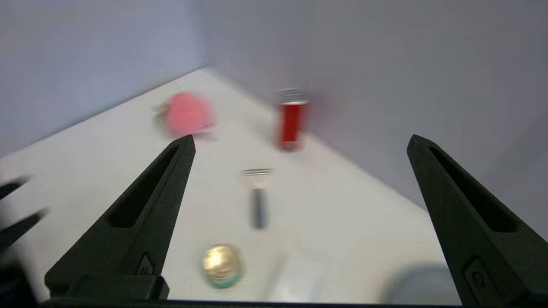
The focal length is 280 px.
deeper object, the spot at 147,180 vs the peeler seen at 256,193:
the peeler seen at 256,193
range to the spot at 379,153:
58cm
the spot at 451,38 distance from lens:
38cm
